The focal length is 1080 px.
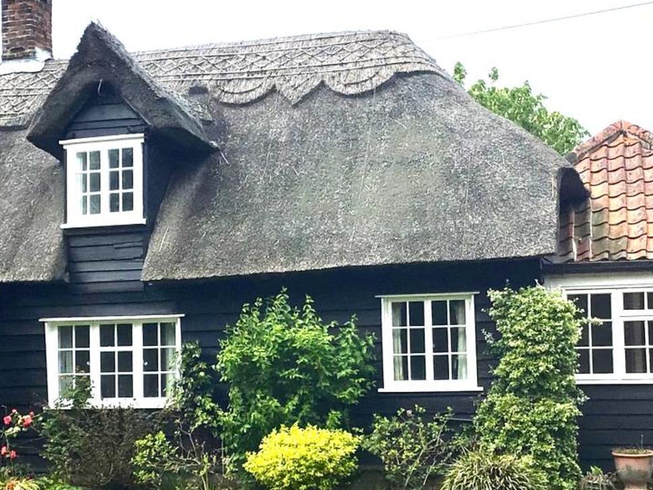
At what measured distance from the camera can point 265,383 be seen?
1334 cm

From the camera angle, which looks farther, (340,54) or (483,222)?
(340,54)

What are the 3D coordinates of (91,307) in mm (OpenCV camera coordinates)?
(-3259, 863, 14862)

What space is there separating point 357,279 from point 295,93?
3.50m

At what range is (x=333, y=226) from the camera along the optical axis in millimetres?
13889

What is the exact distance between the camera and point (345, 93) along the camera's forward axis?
15852mm

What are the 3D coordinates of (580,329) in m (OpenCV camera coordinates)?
(3.16, 1.06, 13.61)

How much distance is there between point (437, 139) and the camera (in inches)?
579

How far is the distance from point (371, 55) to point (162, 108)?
3.48 metres

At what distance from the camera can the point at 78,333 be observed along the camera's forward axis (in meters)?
15.1

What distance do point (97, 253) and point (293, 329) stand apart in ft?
10.9

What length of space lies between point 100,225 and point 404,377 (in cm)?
465

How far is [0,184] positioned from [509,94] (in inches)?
861

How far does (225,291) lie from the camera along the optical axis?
1449cm

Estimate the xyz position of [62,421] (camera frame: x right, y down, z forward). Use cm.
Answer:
(-354, 237, 1429)

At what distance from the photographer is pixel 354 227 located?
45.2 ft

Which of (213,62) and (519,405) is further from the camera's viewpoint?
(213,62)

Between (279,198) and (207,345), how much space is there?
87.0 inches

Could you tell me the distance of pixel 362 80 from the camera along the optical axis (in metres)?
15.9

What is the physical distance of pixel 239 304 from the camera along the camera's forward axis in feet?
47.4
